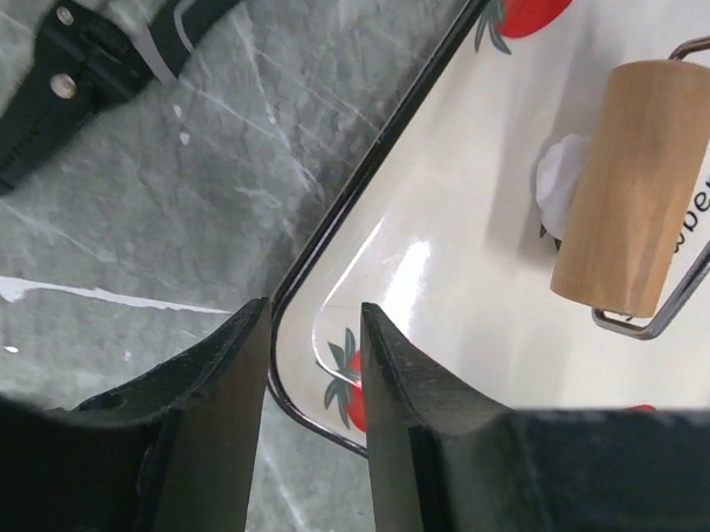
Lateral offset, tool tip to the dough at (557, 172)?
right: 10.9 centimetres

Relative distance to fingertips: is the strawberry plate at (449, 292) or the roller at (638, 188) closer?
the strawberry plate

What is the depth value of the dough at (557, 172)?
23.5 centimetres

